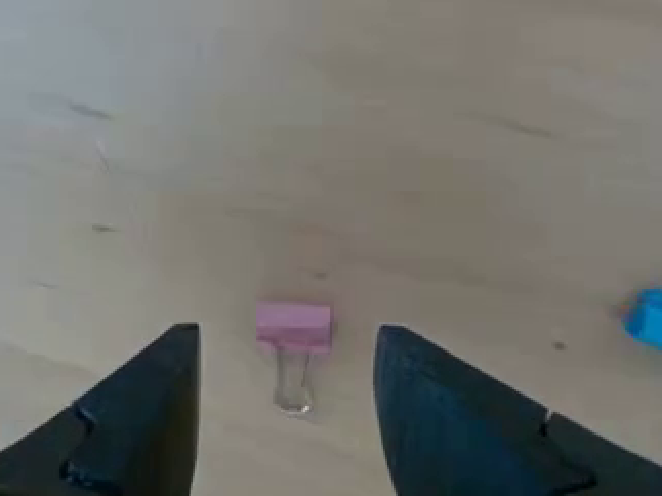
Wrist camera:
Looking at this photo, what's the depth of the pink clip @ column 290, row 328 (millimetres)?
About 142 mm
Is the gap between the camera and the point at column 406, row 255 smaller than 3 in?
Nope
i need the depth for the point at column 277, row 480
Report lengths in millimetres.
About 152 mm
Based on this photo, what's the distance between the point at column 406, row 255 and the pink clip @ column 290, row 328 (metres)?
About 0.029 m
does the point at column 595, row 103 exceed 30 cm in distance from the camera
Nope
